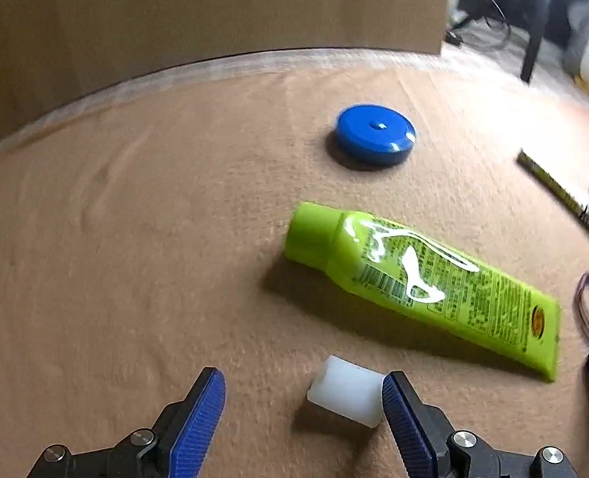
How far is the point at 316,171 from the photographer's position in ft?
0.584

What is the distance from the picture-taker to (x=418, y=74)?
24.7 cm

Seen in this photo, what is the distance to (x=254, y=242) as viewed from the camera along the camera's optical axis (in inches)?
6.07

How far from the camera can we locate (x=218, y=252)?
0.498ft

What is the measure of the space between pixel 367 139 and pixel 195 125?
116 mm

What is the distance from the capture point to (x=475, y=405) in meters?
0.108

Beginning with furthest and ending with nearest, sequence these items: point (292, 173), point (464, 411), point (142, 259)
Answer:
1. point (292, 173)
2. point (142, 259)
3. point (464, 411)

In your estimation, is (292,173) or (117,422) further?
(292,173)

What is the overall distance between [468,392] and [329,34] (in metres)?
0.308

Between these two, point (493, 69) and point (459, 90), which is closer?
point (459, 90)

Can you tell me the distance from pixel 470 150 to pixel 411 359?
0.151 metres

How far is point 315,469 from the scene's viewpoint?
9.9cm

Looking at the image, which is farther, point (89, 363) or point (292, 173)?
point (292, 173)

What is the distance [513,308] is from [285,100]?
196 millimetres

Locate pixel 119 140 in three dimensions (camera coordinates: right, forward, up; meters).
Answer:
(-0.130, 0.208, 0.079)

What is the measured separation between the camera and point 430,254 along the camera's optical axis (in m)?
0.131

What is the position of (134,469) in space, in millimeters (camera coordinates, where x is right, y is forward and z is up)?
(-39, 54, -52)

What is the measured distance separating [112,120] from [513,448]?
13.42 inches

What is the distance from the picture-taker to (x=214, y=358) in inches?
4.90

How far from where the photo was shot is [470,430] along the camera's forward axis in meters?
0.103

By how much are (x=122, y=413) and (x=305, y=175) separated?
0.151m

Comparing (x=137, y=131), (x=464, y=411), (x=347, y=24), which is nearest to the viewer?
(x=464, y=411)

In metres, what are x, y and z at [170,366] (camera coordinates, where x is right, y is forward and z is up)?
(-0.054, 0.123, -0.053)
